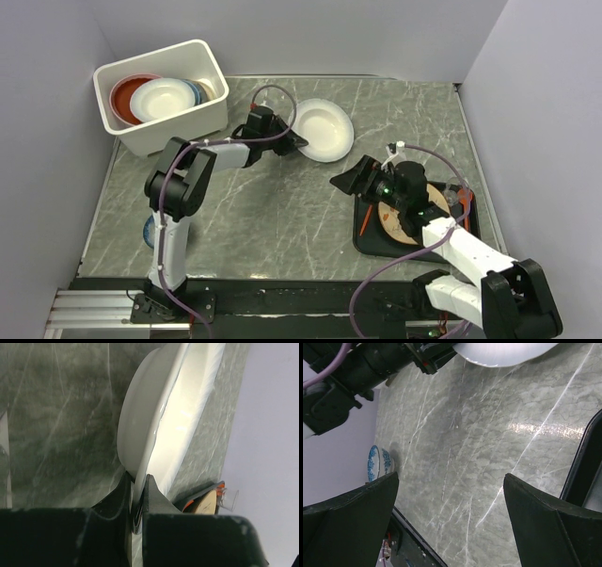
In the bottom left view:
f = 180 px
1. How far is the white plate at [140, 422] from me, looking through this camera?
11.7 centimeters
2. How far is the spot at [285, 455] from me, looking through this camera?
55.2 centimeters
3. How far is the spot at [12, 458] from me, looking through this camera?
11.4 centimeters
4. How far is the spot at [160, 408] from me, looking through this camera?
10.1 centimeters
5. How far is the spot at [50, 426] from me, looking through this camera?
12.8 centimeters
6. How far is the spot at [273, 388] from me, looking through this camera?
54.5 centimeters
